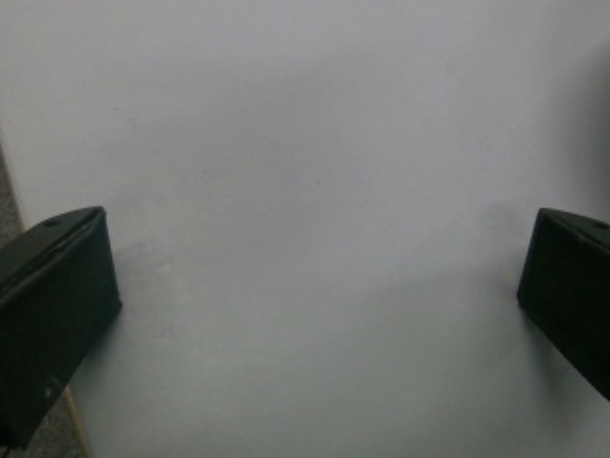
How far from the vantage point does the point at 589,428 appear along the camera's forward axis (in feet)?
0.312

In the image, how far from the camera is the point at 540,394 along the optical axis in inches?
3.82

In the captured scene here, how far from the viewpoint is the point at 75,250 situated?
0.240 ft

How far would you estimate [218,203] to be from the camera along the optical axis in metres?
0.110

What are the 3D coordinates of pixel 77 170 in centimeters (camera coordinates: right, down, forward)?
(-6.3, -1.6, 11.2)

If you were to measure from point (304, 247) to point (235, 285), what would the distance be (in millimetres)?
20

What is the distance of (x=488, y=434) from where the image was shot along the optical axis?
9.3 centimetres

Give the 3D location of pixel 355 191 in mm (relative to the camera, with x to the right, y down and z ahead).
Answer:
(14, -10, 113)

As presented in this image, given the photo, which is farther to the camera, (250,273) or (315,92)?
(315,92)

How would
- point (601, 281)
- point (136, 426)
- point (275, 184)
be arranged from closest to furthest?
point (601, 281) < point (136, 426) < point (275, 184)

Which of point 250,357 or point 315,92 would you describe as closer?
point 250,357

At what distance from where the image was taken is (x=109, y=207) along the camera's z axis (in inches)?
4.27

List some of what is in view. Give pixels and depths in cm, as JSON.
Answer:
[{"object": "pale blue mat", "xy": [317, 144], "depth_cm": 11.8}]

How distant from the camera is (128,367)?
9.5cm

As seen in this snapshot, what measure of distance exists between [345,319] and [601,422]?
0.203ft

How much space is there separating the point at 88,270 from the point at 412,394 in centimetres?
7.5

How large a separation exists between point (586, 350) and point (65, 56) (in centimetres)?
15.3

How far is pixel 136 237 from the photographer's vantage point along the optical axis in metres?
0.106
